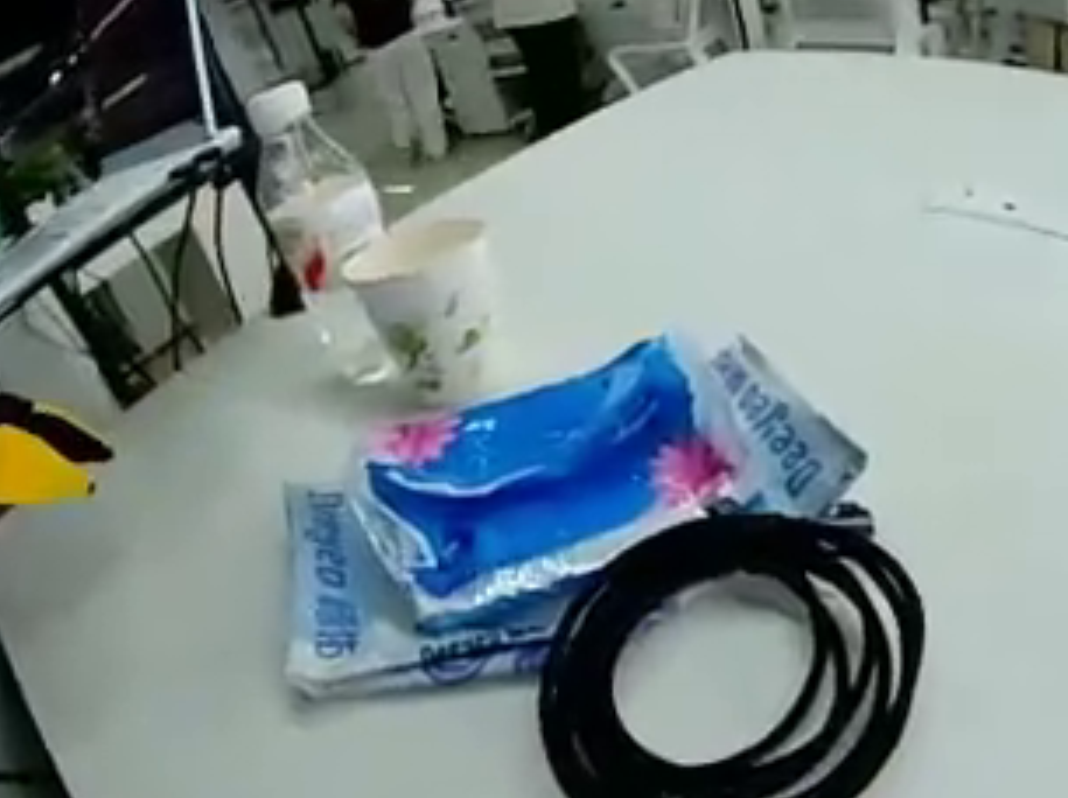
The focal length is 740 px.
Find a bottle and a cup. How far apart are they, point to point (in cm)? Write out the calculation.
Bottle: pixel (316, 190), depth ~ 34.6 cm
Cup: pixel (425, 285), depth ~ 32.3 cm
Gap across the image ~ 8.4 cm
Depth gap = 34.6 - 32.3 = 2.3 cm
Distance = sqrt(gap across the image**2 + depth gap**2) = sqrt(8.4**2 + 2.3**2) = 8.7 cm
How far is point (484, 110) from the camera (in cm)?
354.3
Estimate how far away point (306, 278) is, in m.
0.379
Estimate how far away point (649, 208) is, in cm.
51.1
